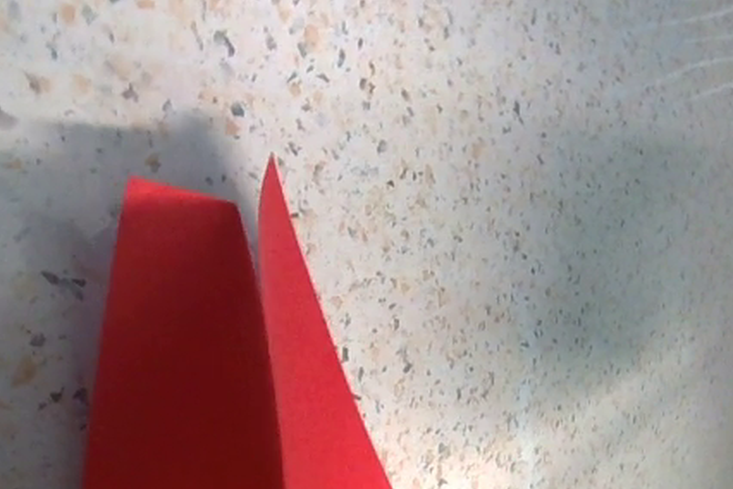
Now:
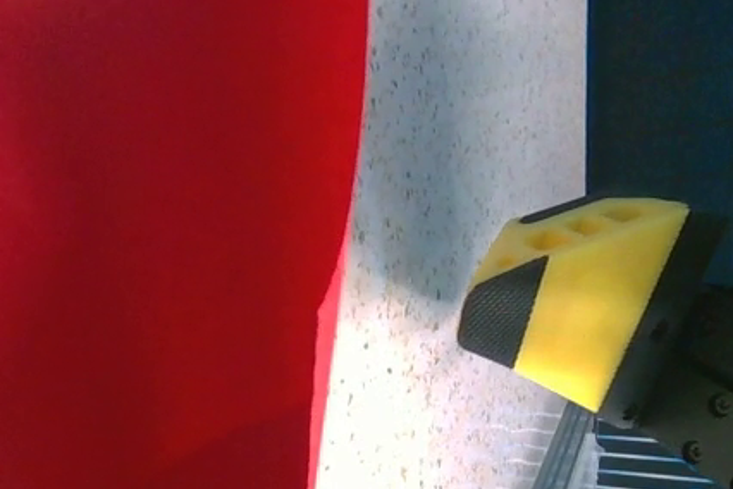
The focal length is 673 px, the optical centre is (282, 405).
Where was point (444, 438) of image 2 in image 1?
out of view
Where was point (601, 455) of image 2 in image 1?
out of view
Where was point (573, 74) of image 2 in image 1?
out of view
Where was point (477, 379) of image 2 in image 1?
out of view
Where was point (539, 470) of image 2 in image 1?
out of view
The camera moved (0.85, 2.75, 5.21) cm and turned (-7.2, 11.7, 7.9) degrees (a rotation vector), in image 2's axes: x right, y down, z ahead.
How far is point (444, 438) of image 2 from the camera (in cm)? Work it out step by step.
Match in image 1: out of view, so can't triangulate
Estimated depth ≈ 23.8 cm
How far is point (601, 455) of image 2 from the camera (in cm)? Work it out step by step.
Match in image 1: out of view, so can't triangulate
Estimated depth ≈ 64.0 cm
